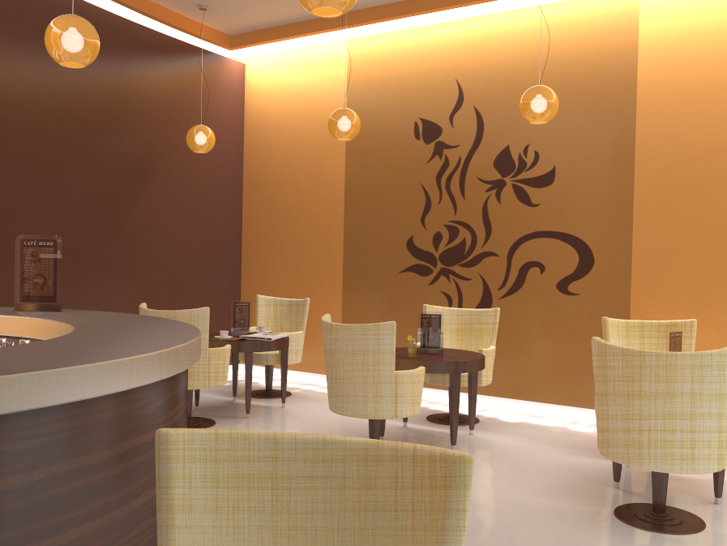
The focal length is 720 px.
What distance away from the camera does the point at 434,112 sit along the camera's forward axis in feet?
24.5

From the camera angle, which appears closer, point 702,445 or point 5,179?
point 702,445

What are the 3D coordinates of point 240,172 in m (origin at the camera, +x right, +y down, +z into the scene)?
(-1.51, -1.24, 8.83)

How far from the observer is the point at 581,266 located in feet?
21.8

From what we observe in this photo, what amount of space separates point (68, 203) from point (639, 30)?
212 inches

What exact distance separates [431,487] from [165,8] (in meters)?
7.09

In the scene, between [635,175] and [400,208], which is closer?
[635,175]

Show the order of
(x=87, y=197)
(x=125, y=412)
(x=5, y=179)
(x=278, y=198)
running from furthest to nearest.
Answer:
(x=278, y=198) > (x=87, y=197) > (x=5, y=179) > (x=125, y=412)

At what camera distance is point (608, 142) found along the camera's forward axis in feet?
21.4

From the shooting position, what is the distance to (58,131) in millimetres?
6508

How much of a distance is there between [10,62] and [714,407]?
5811 millimetres

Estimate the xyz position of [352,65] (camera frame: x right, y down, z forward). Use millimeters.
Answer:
(-126, -2308, 8001)

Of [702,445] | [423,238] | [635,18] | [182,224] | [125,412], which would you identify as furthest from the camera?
[182,224]

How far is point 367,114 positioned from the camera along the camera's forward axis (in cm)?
790

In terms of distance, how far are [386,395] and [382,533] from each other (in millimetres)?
3172

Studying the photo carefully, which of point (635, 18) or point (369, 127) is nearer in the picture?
point (635, 18)

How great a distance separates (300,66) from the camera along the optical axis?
8.39 m

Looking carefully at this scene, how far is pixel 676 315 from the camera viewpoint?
6212 mm

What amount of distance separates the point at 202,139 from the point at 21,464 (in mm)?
5758

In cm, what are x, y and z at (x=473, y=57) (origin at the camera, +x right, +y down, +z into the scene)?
(110, -216, 722)

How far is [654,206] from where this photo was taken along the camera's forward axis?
248 inches

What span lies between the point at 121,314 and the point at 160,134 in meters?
4.35

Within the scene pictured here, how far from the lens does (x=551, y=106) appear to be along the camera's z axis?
17.7 ft
